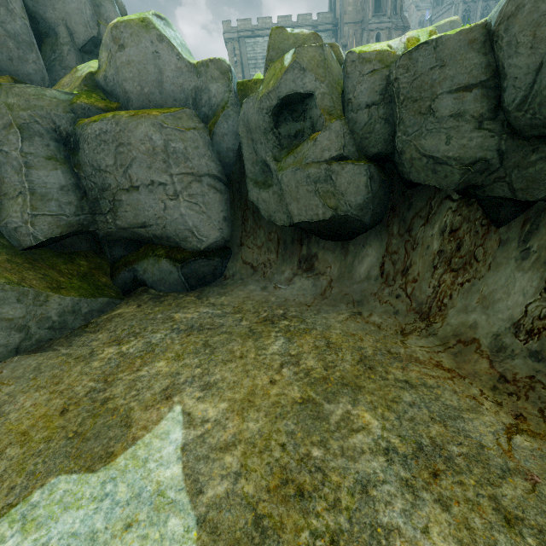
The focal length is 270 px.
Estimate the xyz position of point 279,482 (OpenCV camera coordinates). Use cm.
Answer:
(9, 300, 391)

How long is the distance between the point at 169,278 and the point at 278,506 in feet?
25.9

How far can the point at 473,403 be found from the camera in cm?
475

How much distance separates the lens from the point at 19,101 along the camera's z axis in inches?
316

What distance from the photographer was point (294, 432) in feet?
15.0

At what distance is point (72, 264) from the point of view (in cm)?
956

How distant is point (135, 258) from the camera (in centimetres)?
1044

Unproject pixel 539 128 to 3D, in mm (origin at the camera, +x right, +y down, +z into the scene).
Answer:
(4158, -2255, 4258)

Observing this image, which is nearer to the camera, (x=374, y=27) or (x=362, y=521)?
(x=362, y=521)

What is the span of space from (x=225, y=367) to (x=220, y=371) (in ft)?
0.50

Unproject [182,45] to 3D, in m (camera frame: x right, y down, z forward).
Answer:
(-3.24, -8.11, 9.73)

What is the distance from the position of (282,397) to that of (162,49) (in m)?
11.1

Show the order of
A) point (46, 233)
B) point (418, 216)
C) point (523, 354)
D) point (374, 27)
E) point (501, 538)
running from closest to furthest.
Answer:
point (501, 538) → point (523, 354) → point (418, 216) → point (46, 233) → point (374, 27)

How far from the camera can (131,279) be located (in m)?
10.3

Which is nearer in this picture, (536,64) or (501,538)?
(501,538)

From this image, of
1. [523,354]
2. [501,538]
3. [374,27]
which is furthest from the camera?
[374,27]

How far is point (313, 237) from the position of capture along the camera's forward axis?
31.2ft

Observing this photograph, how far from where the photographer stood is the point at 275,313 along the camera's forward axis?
8031mm

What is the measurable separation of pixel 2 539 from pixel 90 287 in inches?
270

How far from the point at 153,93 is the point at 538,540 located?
12.8 m

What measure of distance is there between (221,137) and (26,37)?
8.61 meters

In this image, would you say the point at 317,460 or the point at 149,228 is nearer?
the point at 317,460

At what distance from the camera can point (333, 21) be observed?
40781 millimetres
